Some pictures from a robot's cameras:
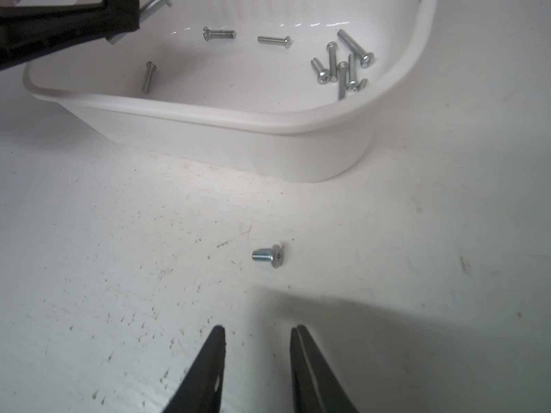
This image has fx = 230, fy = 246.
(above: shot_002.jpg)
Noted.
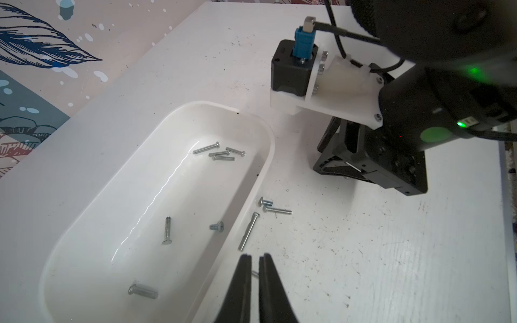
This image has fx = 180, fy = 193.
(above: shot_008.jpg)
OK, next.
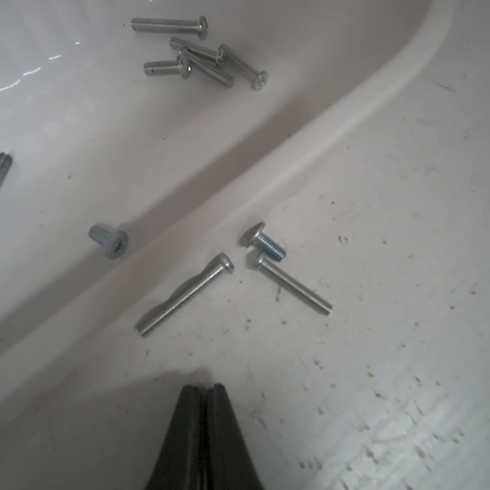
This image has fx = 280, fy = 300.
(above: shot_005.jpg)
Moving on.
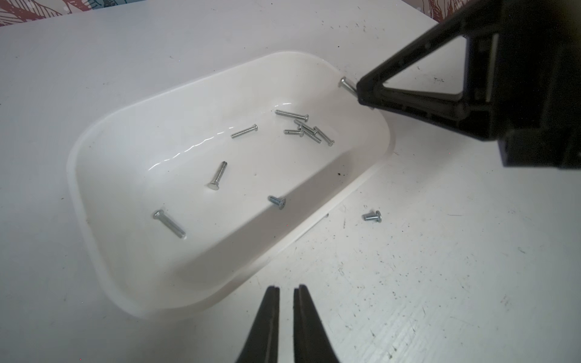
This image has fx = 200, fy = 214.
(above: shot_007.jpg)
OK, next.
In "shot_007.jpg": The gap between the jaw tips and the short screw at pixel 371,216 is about 6 in.
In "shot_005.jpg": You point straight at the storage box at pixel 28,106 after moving 4 in to the left and 3 in up.
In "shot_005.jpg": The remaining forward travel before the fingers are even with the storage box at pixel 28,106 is 4 in.
